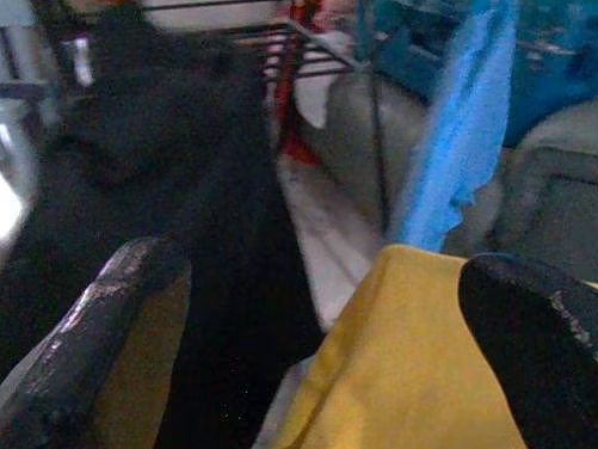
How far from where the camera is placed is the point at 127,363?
2.61 inches

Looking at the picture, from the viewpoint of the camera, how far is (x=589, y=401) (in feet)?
0.215

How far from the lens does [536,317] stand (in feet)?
0.248

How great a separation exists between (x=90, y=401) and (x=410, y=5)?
38.47 inches

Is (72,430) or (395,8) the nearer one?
(72,430)

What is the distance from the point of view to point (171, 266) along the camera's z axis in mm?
86

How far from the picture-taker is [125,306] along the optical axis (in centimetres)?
6.9

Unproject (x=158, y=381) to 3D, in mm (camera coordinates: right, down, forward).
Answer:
(-24, 27, 82)

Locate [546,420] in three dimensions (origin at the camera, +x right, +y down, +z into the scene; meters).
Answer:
(0.039, 0.031, 0.074)

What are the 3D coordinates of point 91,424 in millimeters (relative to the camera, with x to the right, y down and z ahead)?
(-25, 24, 58)

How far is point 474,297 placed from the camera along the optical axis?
0.096m

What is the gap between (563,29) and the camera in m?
0.693

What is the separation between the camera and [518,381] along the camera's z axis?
0.082 metres

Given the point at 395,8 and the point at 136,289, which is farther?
the point at 395,8

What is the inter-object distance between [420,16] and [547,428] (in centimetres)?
93.7

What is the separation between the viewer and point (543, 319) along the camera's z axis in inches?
2.90

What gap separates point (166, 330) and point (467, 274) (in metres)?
0.060

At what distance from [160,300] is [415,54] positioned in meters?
0.943
